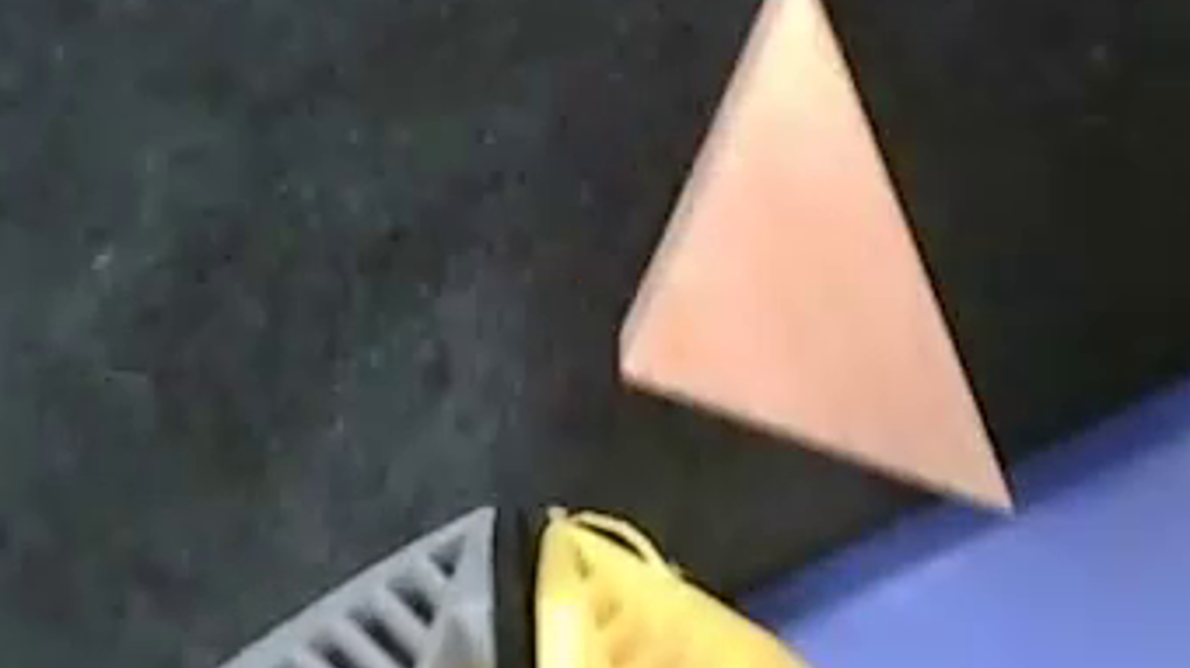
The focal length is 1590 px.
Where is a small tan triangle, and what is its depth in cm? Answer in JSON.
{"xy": [806, 253], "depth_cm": 12.7}
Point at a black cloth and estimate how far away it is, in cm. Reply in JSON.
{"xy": [47, 29], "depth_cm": 12.1}
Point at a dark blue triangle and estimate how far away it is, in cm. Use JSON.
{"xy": [1093, 589], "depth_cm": 13.2}
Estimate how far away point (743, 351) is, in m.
0.13
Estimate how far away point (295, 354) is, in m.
0.13
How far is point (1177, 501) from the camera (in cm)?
12.9
